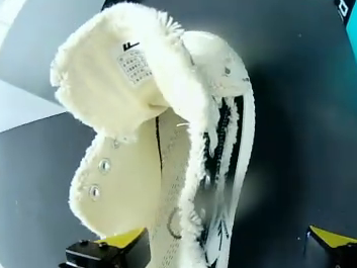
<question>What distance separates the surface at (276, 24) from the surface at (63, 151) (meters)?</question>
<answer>approximately 0.312 meters</answer>
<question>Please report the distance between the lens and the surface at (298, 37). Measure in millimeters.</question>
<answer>approximately 189 millimeters</answer>
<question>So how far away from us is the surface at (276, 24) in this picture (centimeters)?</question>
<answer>approximately 20.1 centimeters</answer>
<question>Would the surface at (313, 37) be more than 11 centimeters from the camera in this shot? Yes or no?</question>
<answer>yes</answer>
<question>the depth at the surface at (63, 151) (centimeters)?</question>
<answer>approximately 26.8 centimeters</answer>
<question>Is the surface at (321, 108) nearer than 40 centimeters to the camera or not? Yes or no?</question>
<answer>yes</answer>
